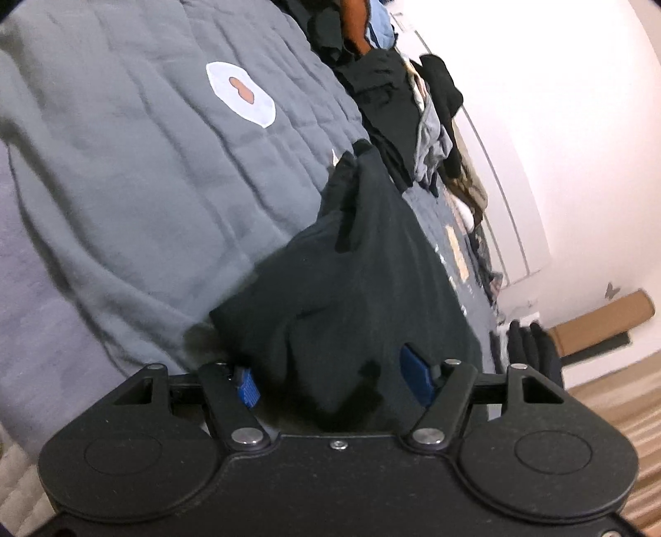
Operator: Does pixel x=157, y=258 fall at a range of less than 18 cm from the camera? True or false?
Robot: True.
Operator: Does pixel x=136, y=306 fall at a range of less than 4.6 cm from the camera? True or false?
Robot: False.
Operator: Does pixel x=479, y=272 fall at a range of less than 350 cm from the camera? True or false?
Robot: True.
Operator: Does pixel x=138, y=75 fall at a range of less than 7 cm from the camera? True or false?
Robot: False.
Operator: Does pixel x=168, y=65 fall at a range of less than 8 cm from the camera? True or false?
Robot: False.
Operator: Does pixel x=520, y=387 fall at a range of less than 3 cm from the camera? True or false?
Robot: False.
